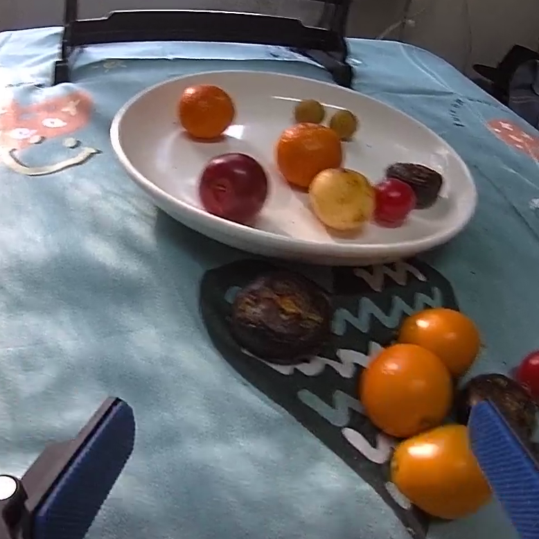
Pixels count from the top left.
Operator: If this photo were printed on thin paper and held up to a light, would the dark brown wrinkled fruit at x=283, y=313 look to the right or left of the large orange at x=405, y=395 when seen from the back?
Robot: right
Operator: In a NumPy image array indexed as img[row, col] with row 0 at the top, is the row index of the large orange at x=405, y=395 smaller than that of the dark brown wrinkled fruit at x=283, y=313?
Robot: no
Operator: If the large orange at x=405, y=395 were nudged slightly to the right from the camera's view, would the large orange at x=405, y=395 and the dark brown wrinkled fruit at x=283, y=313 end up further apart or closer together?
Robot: further apart
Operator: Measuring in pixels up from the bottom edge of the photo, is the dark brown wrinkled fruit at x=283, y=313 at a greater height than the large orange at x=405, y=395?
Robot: yes
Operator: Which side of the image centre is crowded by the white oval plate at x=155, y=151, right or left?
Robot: left
